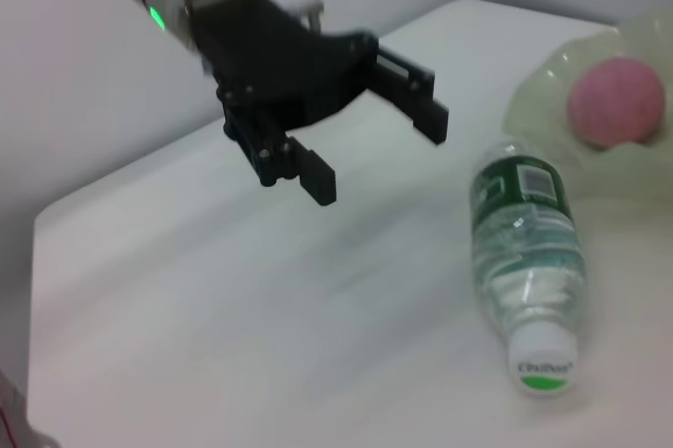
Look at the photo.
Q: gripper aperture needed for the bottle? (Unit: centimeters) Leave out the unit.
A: 5.8
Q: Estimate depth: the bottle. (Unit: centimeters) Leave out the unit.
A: 37.4
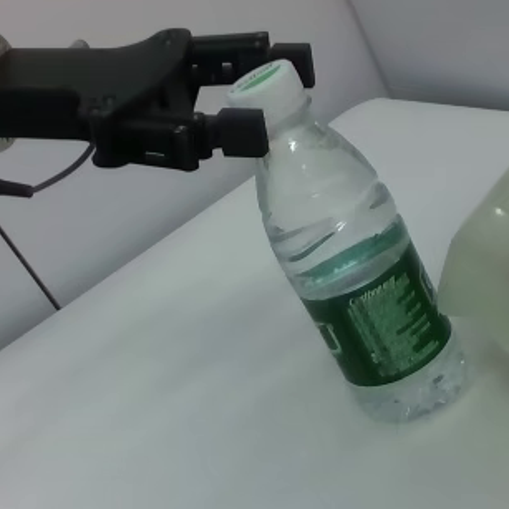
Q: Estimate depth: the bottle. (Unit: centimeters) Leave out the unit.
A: 44.3
